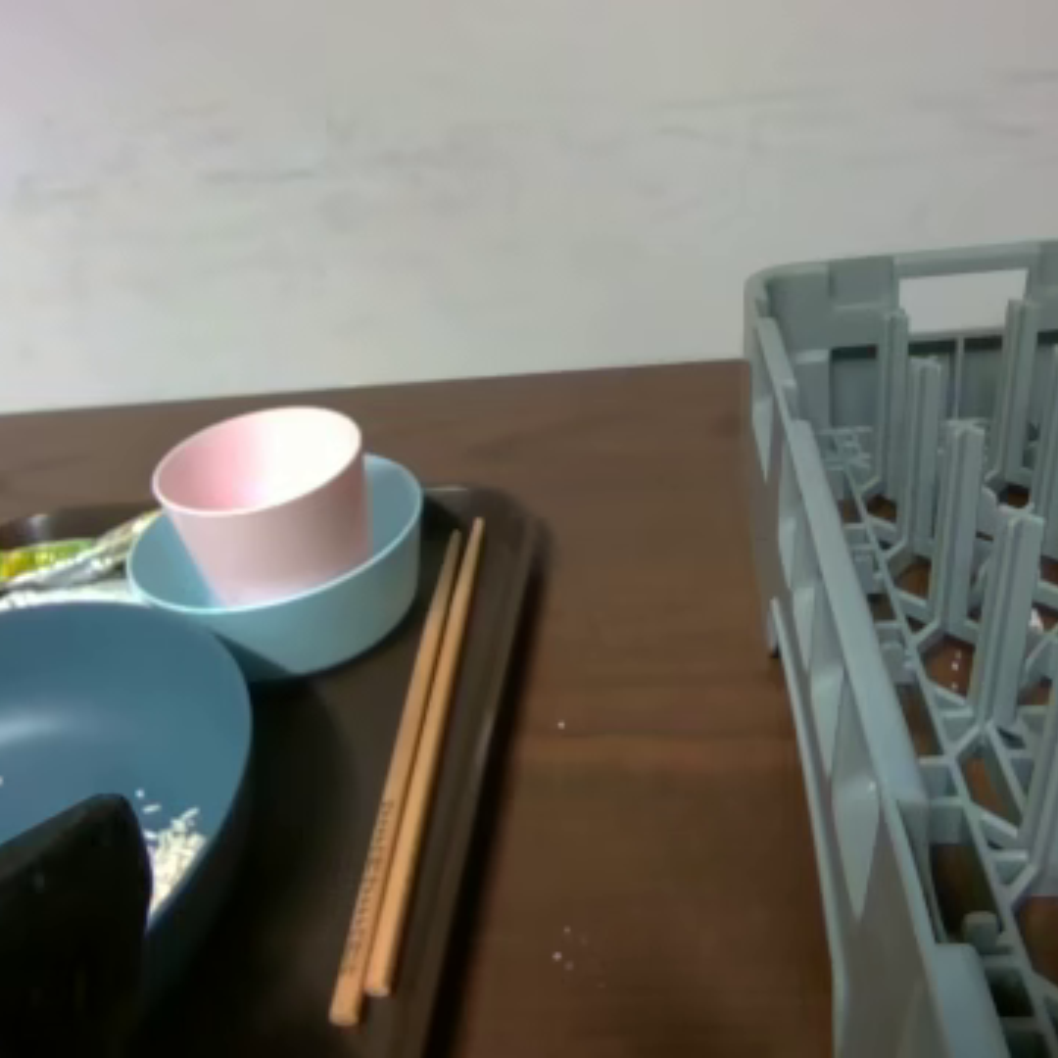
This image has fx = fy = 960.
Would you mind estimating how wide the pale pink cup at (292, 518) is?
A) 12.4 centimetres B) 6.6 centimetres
B
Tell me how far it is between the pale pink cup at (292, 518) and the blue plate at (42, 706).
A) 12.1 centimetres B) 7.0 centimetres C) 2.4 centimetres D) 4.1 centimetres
A
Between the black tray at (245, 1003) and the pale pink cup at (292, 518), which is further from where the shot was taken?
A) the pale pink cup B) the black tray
A
